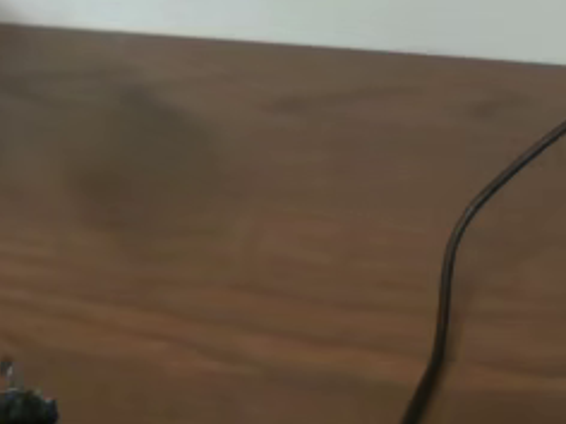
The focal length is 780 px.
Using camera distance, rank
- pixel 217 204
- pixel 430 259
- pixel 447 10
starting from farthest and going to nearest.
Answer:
pixel 447 10 > pixel 217 204 > pixel 430 259

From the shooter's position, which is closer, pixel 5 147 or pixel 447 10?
pixel 5 147

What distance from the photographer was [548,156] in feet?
1.528

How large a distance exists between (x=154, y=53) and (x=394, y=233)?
0.304 m

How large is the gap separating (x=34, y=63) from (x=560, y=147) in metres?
0.396

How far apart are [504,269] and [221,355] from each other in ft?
0.470

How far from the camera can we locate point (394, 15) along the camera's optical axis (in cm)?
58.9

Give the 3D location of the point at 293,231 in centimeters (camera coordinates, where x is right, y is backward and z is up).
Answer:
(0.8, -42.1, -1.0)

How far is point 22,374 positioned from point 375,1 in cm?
37.4

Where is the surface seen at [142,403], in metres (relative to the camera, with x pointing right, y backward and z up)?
(-0.054, -0.329, -0.076)

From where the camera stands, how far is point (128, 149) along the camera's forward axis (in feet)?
1.657

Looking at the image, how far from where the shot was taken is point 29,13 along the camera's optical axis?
66.2cm

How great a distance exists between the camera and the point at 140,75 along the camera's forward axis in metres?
0.598

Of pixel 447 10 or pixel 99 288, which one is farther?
pixel 447 10

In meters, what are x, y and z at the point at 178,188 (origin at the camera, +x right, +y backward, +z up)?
(-0.057, -0.464, 0.014)

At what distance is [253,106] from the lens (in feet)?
1.797

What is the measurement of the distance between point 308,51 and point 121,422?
0.374 m

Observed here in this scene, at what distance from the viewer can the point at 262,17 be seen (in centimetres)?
61.6

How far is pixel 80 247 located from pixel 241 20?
10.61 inches

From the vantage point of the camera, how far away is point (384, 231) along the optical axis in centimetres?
41.5

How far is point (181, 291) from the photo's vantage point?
386mm

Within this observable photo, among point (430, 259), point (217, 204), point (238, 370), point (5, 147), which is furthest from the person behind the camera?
point (5, 147)

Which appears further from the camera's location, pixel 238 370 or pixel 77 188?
pixel 77 188
